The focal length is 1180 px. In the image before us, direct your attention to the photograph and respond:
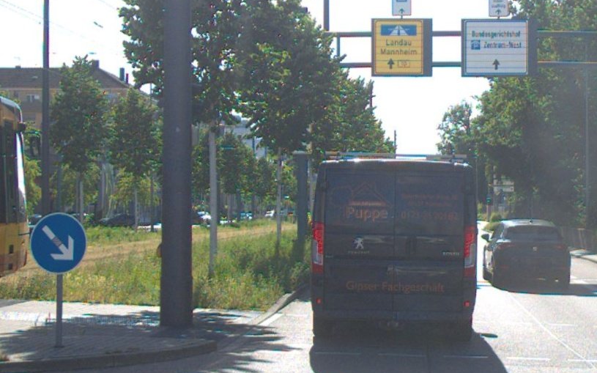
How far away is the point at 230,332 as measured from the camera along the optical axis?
50.2 ft

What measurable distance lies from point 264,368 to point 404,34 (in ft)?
84.3

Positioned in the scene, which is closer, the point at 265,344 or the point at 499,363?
the point at 499,363

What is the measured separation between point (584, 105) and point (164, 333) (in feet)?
135

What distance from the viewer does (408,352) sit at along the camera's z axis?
522 inches

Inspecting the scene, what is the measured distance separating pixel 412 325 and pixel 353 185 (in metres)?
1.72

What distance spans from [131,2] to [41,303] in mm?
6245

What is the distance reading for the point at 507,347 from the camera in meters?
14.0

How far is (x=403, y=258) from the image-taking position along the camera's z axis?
45.3ft

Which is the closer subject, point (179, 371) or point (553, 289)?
point (179, 371)

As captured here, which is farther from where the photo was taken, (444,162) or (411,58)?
(411,58)

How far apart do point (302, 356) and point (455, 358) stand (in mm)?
1677

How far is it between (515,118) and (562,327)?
53.0 metres

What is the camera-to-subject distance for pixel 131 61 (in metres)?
22.5

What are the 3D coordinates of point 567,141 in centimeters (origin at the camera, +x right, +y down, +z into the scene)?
(1412, -227, 6123)

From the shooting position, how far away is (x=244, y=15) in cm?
2127

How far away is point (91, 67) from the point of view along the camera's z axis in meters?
53.5

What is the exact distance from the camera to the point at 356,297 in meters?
13.8

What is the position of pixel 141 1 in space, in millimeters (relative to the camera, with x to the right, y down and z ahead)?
(-2739, -3088, 21105)

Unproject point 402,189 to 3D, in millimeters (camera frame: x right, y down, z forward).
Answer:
(1216, 33, 13795)

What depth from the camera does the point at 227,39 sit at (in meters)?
21.1

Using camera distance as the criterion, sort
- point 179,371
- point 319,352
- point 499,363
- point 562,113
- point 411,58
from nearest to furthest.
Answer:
point 179,371
point 499,363
point 319,352
point 411,58
point 562,113

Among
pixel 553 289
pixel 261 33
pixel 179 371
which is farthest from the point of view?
pixel 553 289
